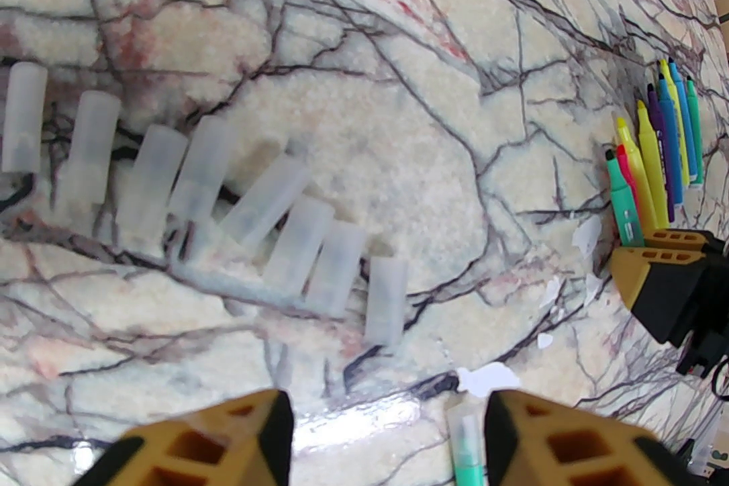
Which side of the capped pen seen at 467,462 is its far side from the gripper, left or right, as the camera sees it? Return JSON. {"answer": "right"}
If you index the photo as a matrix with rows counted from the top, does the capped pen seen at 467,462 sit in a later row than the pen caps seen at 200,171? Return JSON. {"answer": "yes"}
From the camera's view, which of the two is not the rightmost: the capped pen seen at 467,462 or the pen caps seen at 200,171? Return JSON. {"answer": "the pen caps"}
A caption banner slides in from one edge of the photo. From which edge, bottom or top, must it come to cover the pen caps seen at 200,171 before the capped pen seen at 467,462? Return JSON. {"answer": "top"}
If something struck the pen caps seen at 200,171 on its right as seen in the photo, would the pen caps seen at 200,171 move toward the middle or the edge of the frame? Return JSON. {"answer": "the edge"}
